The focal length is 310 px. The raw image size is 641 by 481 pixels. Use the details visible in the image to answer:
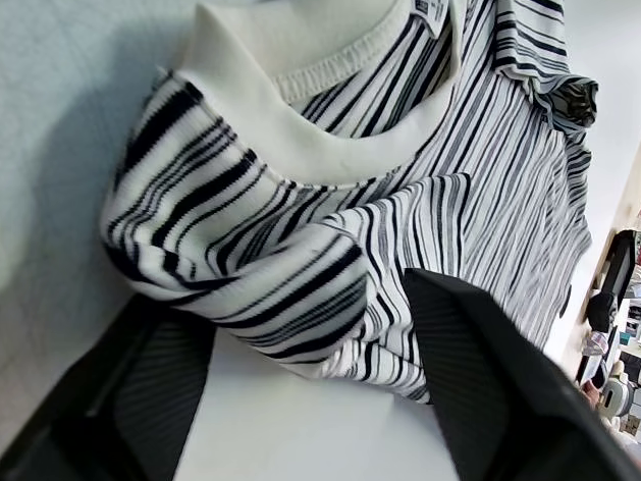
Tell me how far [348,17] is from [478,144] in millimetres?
127

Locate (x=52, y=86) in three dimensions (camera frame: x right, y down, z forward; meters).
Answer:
(-0.060, -0.034, 0.070)

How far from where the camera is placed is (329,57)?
0.331ft

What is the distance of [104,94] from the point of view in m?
0.074

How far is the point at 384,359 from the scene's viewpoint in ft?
0.498

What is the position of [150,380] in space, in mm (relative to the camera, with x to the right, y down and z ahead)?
(-33, 27, 59)

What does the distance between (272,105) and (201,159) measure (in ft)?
0.086

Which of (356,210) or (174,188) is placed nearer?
(174,188)

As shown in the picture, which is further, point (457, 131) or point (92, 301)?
point (457, 131)

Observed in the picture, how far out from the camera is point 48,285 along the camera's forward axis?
7.3 centimetres

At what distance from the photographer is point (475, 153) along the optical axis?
192 millimetres

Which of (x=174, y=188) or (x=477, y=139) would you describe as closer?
(x=174, y=188)

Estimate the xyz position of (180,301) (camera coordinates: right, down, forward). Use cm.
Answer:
(-2.9, 1.3, 6.4)

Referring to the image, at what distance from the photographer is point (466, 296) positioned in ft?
0.223

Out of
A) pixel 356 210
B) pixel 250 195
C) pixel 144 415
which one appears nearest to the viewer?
pixel 144 415

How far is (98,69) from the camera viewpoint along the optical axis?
2.89 inches

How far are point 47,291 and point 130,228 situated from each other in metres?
0.028

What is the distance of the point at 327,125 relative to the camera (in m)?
0.111

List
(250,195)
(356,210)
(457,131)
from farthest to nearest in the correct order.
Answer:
(457,131) > (356,210) > (250,195)

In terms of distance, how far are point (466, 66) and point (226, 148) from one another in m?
0.160

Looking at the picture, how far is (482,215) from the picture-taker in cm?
20.1

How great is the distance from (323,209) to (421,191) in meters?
0.066

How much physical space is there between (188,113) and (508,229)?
0.772 feet
